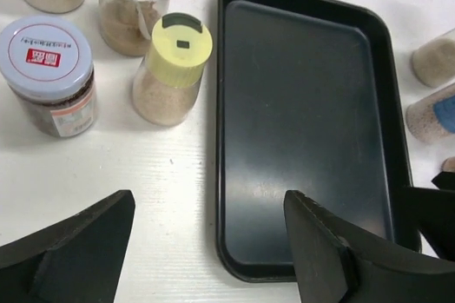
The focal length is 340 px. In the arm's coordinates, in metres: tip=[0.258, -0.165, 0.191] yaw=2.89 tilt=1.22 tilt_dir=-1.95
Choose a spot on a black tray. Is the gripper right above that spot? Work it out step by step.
Black tray: pixel (310, 116)
Spot straight below the gripper: (149, 236)
Error right in the picture ≈ 0.179 m
Error up in the picture ≈ 0.144 m
Picture right, in the arm's axes = (cos(yaw), sin(yaw)) = (cos(2.89), sin(2.89)) = (-0.969, 0.249)
Picture up, in the arm's axes = (-sin(yaw), cos(yaw)) = (-0.249, -0.969)
Move = error right × picture right + error up × picture up = 0.179 × (-0.969, 0.249) + 0.144 × (-0.249, -0.969) = (-0.209, -0.095) m
Target = tip + move = (0.258, -0.165) + (-0.209, -0.095) = (0.049, -0.260) m
Distance to move = √((-0.209)² + (-0.095)²) = 0.230 m
Lined up (within 0.02 m)? 0.230 ≥ 0.02, so no
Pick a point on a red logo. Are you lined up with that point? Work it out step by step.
Red logo: pixel (36, 56)
Spot straight below the gripper: (149, 236)
Error right in the picture ≈ -0.097 m
Error up in the picture ≈ 0.108 m
Picture right, in the arm's axes = (cos(yaw), sin(yaw)) = (cos(2.89), sin(2.89)) = (-0.969, 0.249)
Picture up, in the arm's axes = (-sin(yaw), cos(yaw)) = (-0.249, -0.969)
Move = error right × picture right + error up × picture up = -0.097 × (-0.969, 0.249) + 0.108 × (-0.249, -0.969) = (0.067, -0.129) m
Target = tip + move = (0.258, -0.165) + (0.067, -0.129) = (0.325, -0.294) m
Distance to move = √(0.067² + (-0.129)²) = 0.145 m
Lined up (within 0.02 m)? 0.145 ≥ 0.02, so no
